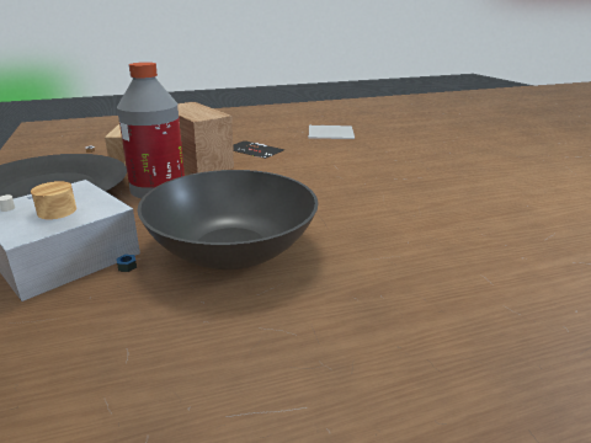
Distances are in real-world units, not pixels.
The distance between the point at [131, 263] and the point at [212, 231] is 9.1 centimetres.
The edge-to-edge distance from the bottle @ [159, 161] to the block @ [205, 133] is 2.6 centimetres.
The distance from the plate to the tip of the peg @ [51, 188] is 2.2 centimetres.
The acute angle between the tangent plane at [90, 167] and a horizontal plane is 20 deg.
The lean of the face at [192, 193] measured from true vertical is 31 deg.
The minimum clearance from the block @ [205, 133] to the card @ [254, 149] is 3.5 centimetres.
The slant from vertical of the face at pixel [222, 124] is 1 deg.
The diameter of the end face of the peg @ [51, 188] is 3.2 centimetres.
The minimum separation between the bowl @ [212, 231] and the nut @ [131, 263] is 2.7 centimetres.
